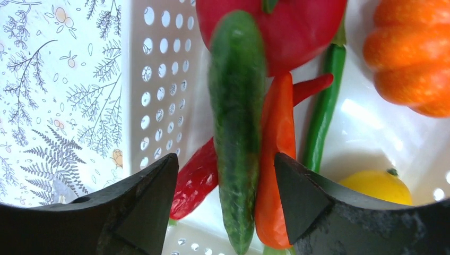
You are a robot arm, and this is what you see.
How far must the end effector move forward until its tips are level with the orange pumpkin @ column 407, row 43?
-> 1.6 cm
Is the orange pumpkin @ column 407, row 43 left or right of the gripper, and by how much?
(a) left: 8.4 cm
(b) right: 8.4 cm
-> (b)
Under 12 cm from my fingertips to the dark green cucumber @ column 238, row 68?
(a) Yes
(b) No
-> (a)
